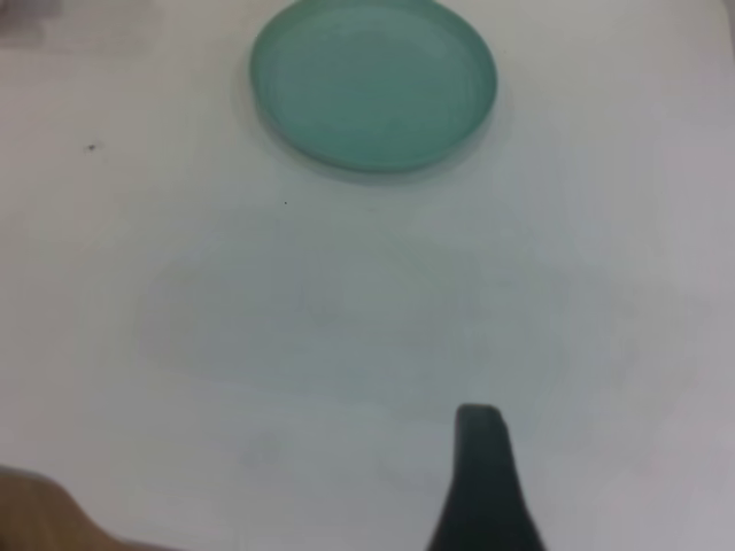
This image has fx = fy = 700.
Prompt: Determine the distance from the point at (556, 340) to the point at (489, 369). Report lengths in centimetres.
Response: 5.3 cm.

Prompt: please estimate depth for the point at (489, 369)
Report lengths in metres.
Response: 0.465 m.

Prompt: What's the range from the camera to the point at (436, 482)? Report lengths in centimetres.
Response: 42.4 cm.

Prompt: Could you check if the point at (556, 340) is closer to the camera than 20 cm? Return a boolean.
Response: False

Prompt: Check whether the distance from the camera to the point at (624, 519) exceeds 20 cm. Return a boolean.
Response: True

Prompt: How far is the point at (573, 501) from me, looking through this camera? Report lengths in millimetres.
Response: 424 mm.

